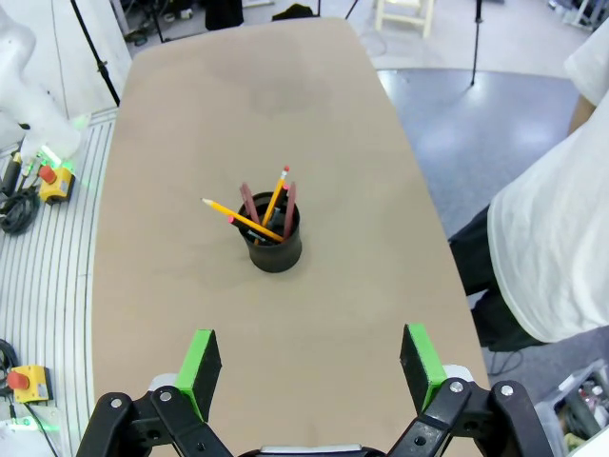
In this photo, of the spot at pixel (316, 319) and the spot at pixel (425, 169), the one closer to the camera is the spot at pixel (316, 319).
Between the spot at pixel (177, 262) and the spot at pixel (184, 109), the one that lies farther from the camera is the spot at pixel (184, 109).
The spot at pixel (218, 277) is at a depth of 20.3 in.
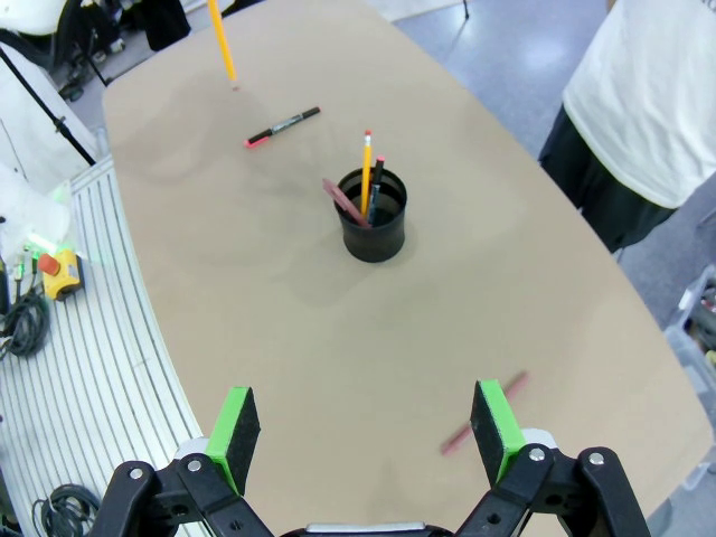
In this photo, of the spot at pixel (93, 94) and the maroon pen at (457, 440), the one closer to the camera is the maroon pen at (457, 440).
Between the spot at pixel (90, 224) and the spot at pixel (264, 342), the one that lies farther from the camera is the spot at pixel (90, 224).
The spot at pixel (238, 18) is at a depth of 30.0 in.
